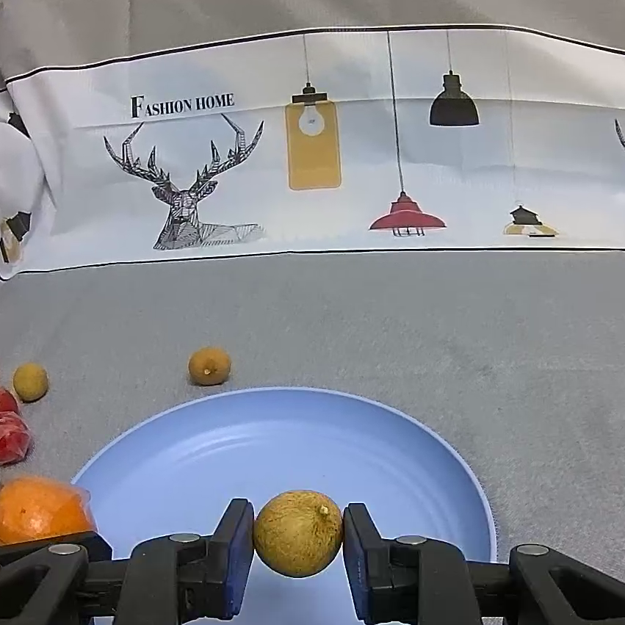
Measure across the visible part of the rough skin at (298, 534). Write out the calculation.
True span ≈ 2.2 cm
Edge pixels: (298, 490), (298, 578)
Span in pixels = 578 - 490 = 88 px
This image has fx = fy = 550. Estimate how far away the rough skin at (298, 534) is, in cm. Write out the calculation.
Depth = focal length * true span / span in pixels = 550 * 2.2 / 88 = 13.8 cm
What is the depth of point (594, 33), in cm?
49.2
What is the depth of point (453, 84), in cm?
54.9
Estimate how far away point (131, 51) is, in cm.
57.5
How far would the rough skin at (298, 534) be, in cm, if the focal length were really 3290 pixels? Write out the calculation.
Depth = focal length * true span / span in pixels = 3290 * 2.2 / 88 = 82.3 cm
